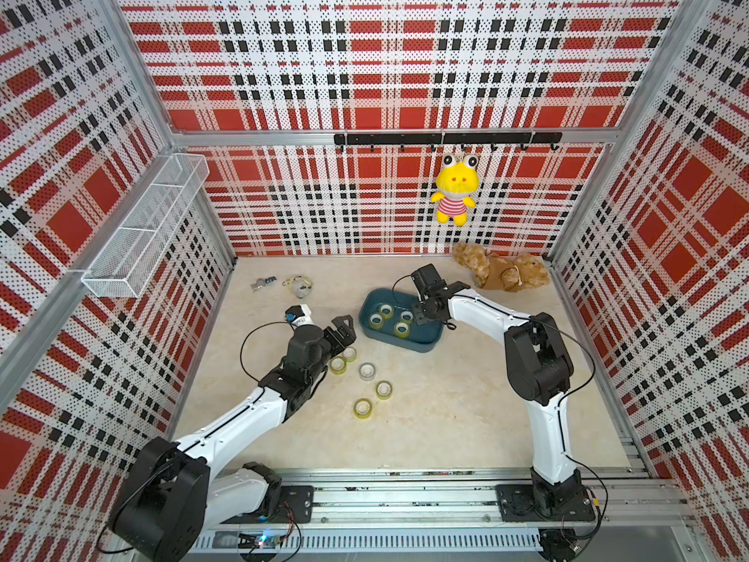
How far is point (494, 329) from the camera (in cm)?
62.6
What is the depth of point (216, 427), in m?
0.489
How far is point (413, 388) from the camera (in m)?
0.928
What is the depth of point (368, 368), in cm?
95.5
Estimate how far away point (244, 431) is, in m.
0.511
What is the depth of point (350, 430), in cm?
86.2
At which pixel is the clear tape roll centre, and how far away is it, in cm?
(367, 371), 95.3 cm
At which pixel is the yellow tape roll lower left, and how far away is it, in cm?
(362, 409), 89.0 cm
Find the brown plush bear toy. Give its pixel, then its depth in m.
(488, 272), 1.079 m
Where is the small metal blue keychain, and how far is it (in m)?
(260, 283), 1.145 m
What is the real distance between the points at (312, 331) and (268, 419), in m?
0.174
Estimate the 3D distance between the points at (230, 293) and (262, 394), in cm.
66.9
